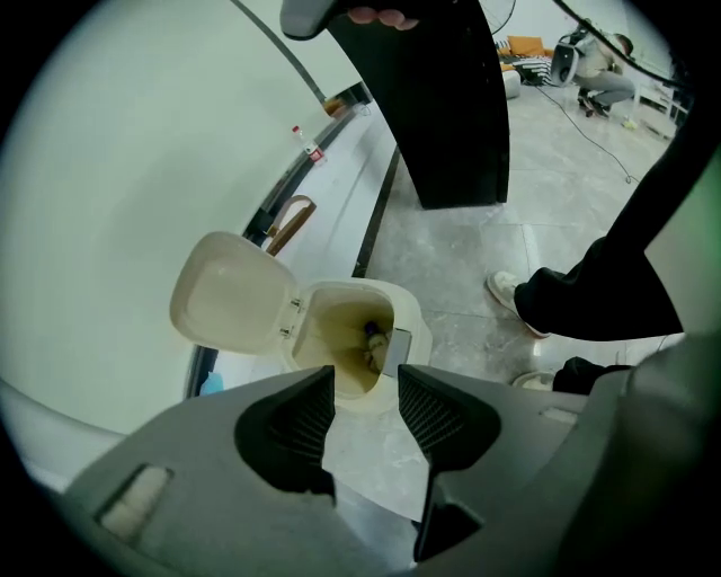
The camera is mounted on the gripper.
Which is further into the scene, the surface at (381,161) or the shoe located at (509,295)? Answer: the surface at (381,161)
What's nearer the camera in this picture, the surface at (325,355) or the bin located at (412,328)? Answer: the bin located at (412,328)
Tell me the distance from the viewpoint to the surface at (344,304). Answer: 45.2 centimeters
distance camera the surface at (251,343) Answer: 27.7 centimeters
